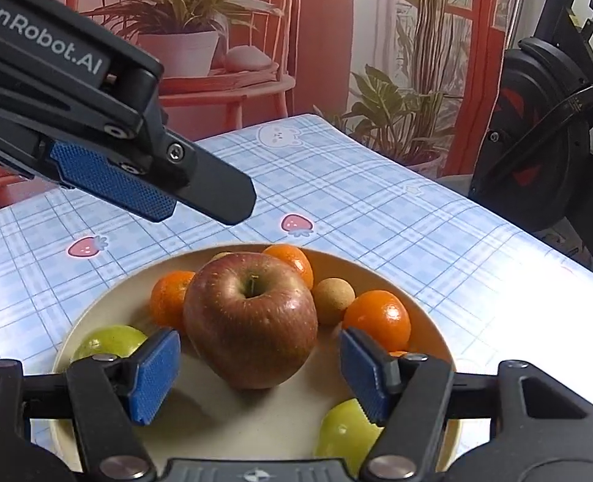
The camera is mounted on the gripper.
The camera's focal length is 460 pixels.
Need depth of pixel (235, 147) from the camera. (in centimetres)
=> roughly 45.1 centimetres
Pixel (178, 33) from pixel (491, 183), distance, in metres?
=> roughly 0.855 metres
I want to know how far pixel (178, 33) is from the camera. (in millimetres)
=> roughly 703 millimetres
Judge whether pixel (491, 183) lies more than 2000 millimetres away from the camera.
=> no
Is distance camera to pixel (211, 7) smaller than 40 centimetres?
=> no
